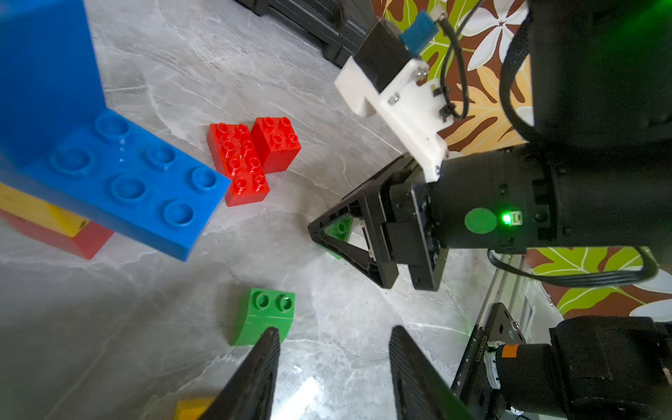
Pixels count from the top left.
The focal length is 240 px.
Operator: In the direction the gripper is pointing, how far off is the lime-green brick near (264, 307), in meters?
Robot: 0.045 meters
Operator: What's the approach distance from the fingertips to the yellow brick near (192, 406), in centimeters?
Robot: 0.7 centimeters
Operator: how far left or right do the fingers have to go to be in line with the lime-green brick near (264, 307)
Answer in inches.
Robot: 1.7 inches left
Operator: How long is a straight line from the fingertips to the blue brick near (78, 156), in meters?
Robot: 0.106 meters
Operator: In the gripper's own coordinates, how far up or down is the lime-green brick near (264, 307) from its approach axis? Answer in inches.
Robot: 1.3 inches down
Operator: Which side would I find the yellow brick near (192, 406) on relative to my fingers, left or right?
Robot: left
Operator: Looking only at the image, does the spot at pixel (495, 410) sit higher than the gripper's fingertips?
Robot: no
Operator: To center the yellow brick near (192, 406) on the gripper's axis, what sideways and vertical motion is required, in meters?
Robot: 0.077 meters left; 0.061 meters down
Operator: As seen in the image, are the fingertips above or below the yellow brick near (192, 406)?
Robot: above
